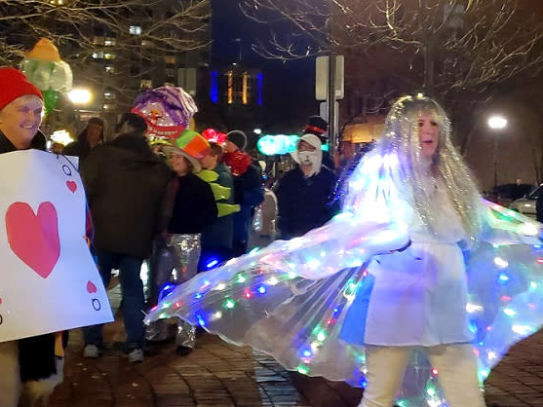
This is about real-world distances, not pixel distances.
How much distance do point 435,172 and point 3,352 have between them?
2.01 metres

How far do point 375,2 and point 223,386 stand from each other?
316 inches

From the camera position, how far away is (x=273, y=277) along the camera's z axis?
422cm

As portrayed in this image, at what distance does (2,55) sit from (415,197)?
1293 centimetres

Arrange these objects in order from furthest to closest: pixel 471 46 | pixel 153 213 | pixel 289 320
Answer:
pixel 471 46, pixel 153 213, pixel 289 320

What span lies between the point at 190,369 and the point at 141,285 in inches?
32.0

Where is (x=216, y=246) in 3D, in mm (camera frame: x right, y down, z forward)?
(-491, 392, 8191)

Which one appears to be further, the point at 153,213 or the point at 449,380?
the point at 153,213

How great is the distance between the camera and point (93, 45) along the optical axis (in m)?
14.8

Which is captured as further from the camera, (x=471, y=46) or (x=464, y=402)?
(x=471, y=46)

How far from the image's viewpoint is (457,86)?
1279 centimetres

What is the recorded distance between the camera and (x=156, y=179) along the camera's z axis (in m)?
7.01

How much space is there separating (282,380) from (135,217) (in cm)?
165

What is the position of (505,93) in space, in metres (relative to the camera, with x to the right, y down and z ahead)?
(9.55, -4.48, 36.52)

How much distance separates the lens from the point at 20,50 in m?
14.7

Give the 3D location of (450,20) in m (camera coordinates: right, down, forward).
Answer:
(2.29, -2.33, 11.46)

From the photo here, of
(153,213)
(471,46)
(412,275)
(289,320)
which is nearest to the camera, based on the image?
(412,275)

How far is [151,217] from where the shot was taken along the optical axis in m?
6.99

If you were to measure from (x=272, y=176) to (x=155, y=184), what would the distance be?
716 inches

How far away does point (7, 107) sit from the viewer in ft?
13.2

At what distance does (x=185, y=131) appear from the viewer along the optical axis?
25.8ft

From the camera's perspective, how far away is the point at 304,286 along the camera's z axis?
4.40 meters

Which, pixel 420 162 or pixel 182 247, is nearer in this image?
pixel 420 162
